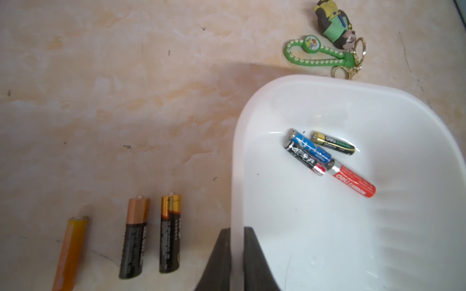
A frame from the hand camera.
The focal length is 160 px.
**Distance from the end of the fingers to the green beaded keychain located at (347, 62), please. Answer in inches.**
8.8 inches

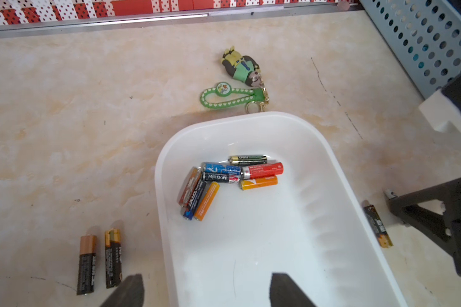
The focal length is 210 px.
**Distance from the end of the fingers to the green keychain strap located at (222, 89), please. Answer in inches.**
9.9 inches

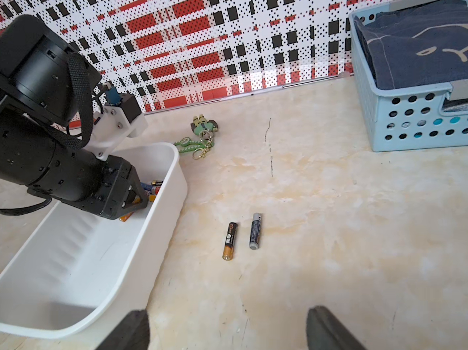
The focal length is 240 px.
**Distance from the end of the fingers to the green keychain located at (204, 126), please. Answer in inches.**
15.8 inches

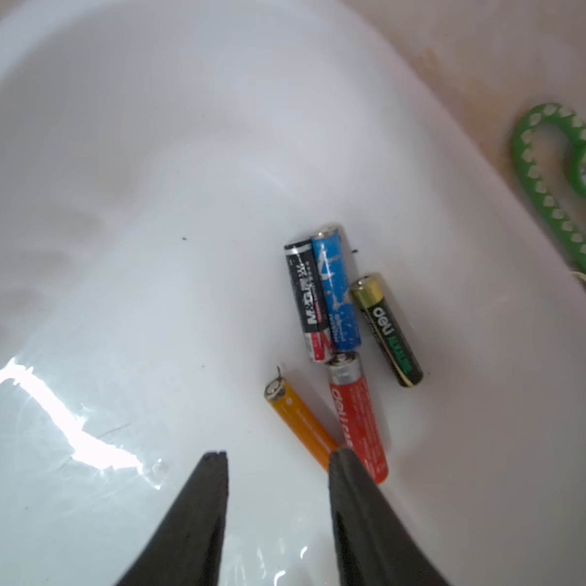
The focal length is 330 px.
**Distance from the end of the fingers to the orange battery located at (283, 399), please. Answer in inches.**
1.3 inches

